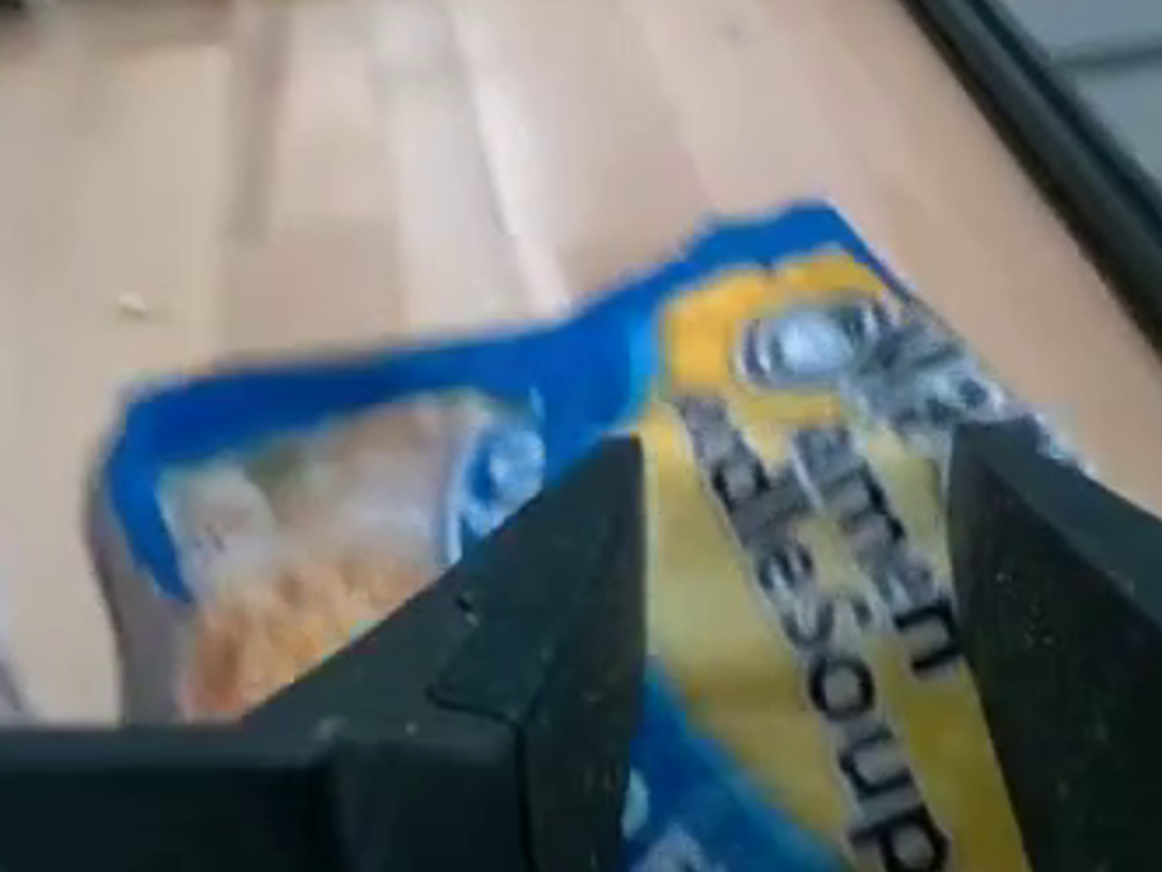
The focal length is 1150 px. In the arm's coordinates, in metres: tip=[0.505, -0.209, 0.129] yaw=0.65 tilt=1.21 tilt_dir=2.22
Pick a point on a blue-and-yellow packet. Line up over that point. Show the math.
Blue-and-yellow packet: pixel (722, 481)
Spot straight below the gripper: (776, 637)
Error right in the image ≈ -0.006 m
Error up in the image ≈ 0.021 m
Image right, in the arm's axes = (cos(yaw), sin(yaw)) = (cos(0.65), sin(0.65)) = (0.796, 0.605)
Image up, in the arm's axes = (-sin(yaw), cos(yaw)) = (-0.605, 0.796)
Move = error right × image right + error up × image up = -0.006 × (0.796, 0.605) + 0.021 × (-0.605, 0.796) = (-0.017, 0.013) m
Goal = tip + move = (0.505, -0.209) + (-0.017, 0.013) = (0.488, -0.196) m
Length of the move = √((-0.017)² + 0.013²) = 0.021 m
Lined up already (within 0.02 m)? 0.021 ≥ 0.02, so no
